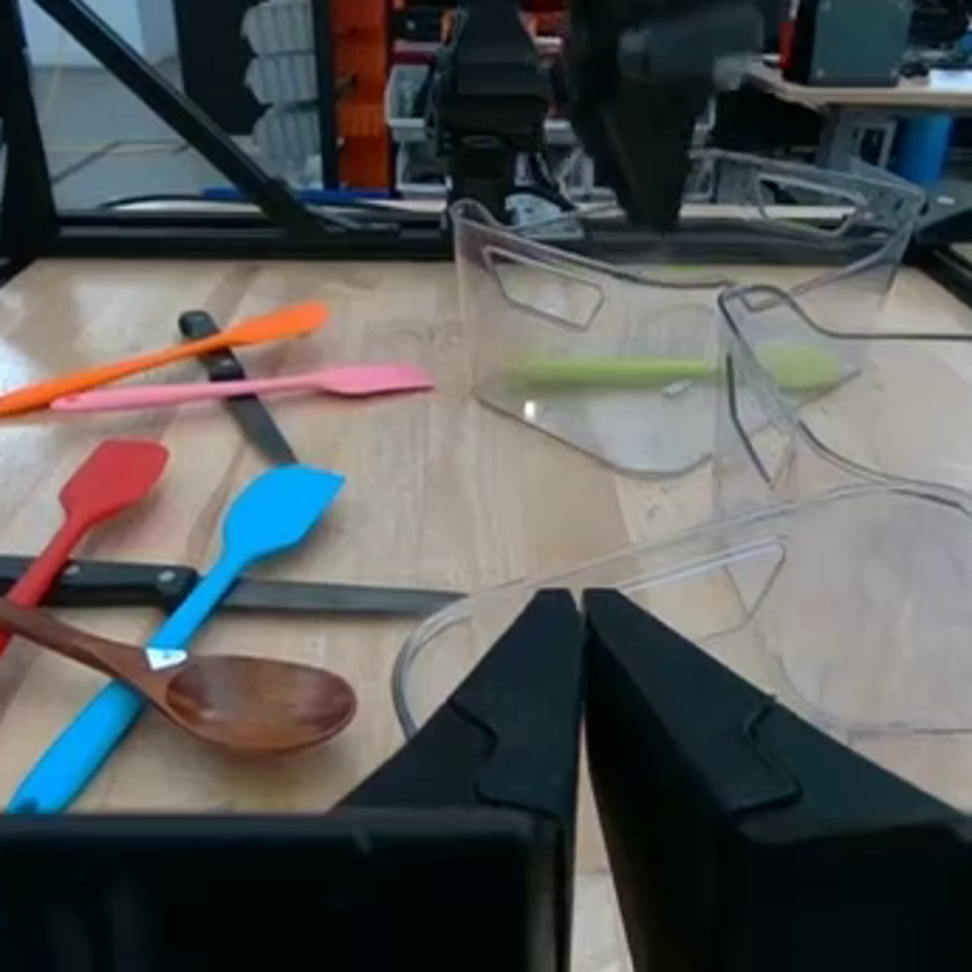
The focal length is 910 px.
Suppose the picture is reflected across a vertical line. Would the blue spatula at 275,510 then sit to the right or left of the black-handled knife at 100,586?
Left

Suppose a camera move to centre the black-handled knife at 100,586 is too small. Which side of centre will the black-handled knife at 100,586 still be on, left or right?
Left

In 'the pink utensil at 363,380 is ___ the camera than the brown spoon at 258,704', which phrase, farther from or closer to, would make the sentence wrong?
Closer to

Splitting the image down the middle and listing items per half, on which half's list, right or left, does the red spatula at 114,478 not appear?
Right

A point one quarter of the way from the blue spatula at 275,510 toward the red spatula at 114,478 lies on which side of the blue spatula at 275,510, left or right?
Left

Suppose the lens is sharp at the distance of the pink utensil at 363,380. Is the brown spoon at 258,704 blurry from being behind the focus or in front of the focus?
In front of the focus

